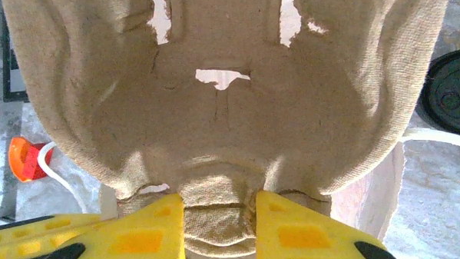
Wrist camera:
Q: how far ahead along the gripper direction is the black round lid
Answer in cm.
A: That'd be 19.3 cm.
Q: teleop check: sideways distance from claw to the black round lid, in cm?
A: 22.2 cm right or so.
